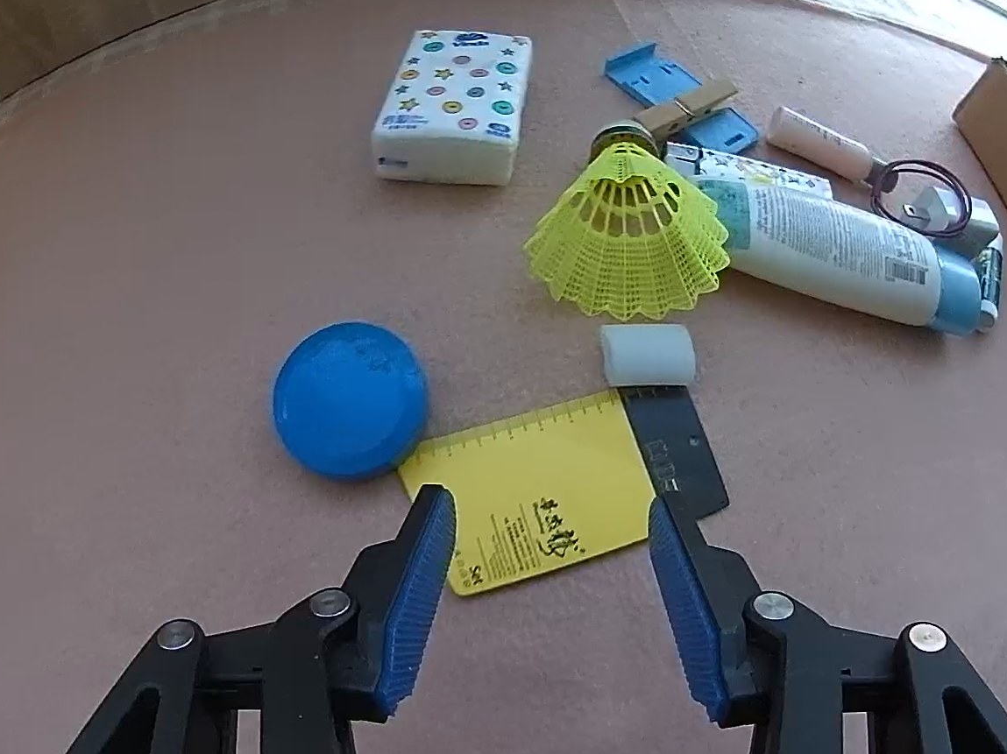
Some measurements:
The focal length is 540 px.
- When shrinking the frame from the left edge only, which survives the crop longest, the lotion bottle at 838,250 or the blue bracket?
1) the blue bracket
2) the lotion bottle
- 2
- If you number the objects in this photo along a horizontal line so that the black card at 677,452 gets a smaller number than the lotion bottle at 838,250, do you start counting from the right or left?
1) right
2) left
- 2
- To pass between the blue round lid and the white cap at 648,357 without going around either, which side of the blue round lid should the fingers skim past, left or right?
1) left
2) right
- 2
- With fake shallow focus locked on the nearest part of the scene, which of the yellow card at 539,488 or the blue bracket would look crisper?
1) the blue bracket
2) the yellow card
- 2
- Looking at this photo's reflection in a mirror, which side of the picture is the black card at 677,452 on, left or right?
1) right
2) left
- 2
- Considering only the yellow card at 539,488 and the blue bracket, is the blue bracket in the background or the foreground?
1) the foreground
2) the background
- 2
